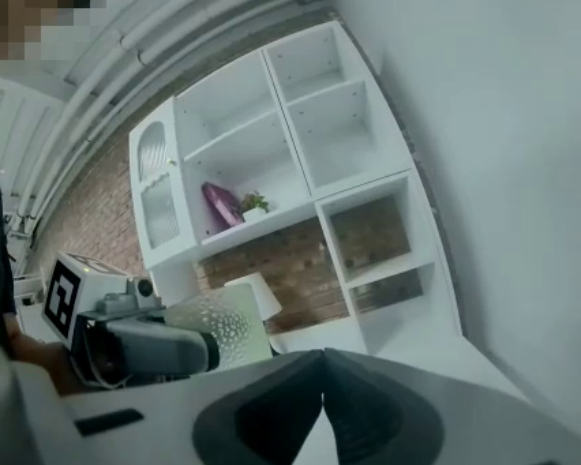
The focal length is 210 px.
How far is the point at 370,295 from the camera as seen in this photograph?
787mm

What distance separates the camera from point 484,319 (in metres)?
0.50

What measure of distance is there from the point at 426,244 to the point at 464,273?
332 mm

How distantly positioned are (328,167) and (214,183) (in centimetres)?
46.8

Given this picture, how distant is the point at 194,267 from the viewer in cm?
97.3

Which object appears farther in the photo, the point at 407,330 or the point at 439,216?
the point at 439,216

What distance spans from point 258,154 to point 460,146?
0.72 meters

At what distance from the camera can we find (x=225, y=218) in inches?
28.92

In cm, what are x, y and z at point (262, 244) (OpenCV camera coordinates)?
(-12.8, 5.5, 94.2)

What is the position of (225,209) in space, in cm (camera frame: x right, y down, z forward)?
(-23.3, -8.4, 74.1)

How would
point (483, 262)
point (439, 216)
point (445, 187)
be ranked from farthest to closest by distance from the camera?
1. point (439, 216)
2. point (445, 187)
3. point (483, 262)

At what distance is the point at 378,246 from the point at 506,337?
1.894 feet

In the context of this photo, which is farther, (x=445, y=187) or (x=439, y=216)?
(x=439, y=216)

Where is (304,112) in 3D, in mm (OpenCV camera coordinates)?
(38, -404, 649)

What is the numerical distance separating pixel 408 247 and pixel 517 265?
441 mm

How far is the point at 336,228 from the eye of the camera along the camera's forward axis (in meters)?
0.85

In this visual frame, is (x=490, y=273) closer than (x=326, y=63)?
Yes

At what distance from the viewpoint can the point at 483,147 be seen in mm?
359

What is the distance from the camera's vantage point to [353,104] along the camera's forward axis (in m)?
0.65

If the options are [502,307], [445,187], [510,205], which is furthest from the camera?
[445,187]

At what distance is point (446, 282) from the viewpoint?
0.44 m

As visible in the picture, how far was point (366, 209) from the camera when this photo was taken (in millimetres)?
815

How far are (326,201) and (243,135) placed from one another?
15.15 inches
